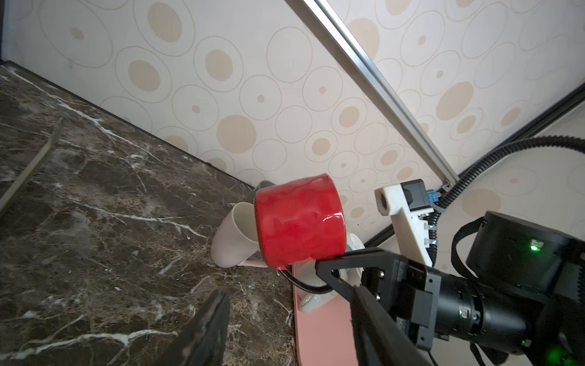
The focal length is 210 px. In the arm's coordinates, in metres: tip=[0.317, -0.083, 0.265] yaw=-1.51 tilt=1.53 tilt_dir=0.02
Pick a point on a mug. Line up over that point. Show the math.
Mug: at (299, 221)
Where the gripper would land: below the picture
Offset right in the picture: about 0.031 m
Offset up in the picture: about 0.095 m
Picture right, in the arm's axes = (cos(yaw), sin(yaw)) = (cos(-1.51), sin(-1.51)) = (0.061, -0.998)
Picture up, in the arm's axes = (-sin(yaw), cos(yaw)) = (0.998, 0.061)
Move = offset right * picture right + offset up * picture up = 0.031 * (0.061, -0.998) + 0.095 * (0.998, 0.061) = (0.097, -0.025) m
Target = tip + move = (0.317, -0.083) + (0.097, -0.025) = (0.414, -0.108) m
Distance to move = sqrt(0.097^2 + (-0.025)^2) = 0.100 m
Already lined up (within 0.02 m)? 0.100 >= 0.02, so no
